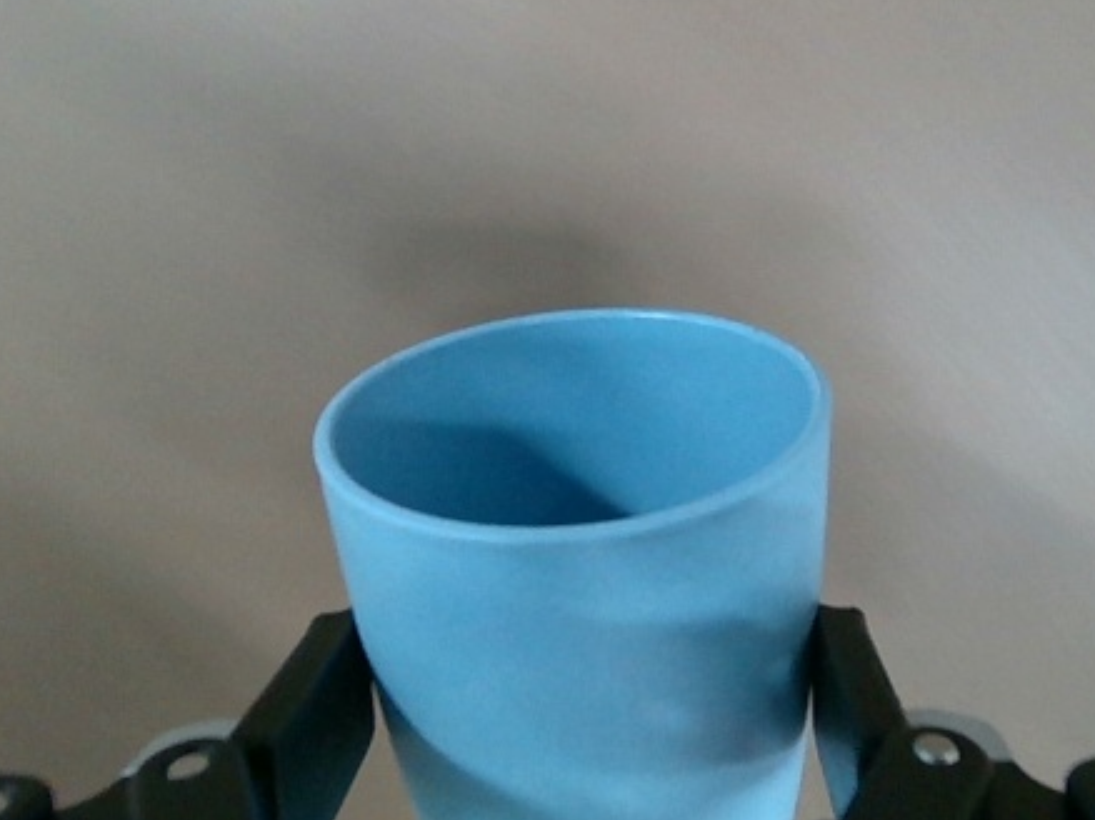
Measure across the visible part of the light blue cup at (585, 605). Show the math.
Actual size ~ 6.5 cm
Edges: (353, 605), (813, 605)
Size in the image = 813 - 353 = 460 px
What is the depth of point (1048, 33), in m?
0.24
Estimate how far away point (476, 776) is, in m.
0.13
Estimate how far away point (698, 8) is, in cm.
25.5
